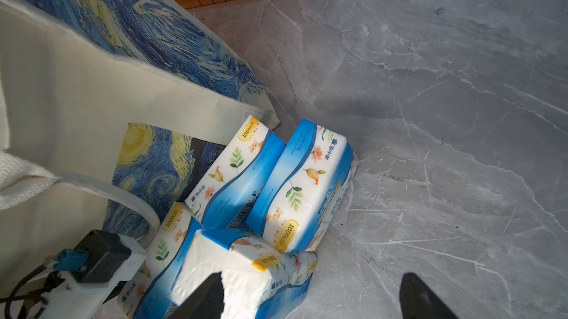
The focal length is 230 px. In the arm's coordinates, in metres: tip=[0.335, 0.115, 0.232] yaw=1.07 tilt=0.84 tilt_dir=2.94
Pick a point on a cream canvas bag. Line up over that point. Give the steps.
Cream canvas bag: pixel (61, 96)
Going straight down, the gripper lands at: (368, 255)
Offset right in the picture ≈ -0.198 m
Offset up in the picture ≈ 0.112 m
Picture right, in the arm's axes = (cos(yaw), sin(yaw)) = (cos(1.07), sin(1.07)) = (0.480, 0.877)
Picture up, in the arm's axes = (-sin(yaw), cos(yaw)) = (-0.877, 0.480)
Move = offset right × picture right + offset up × picture up = -0.198 × (0.480, 0.877) + 0.112 × (-0.877, 0.480) = (-0.193, -0.120) m
New position = tip + move = (0.335, 0.115) + (-0.193, -0.120) = (0.142, -0.005) m
Length of the move = √((-0.193)² + (-0.120)²) = 0.227 m
Lined up before moving (within 0.02 m)? 0.227 ≥ 0.02, so no
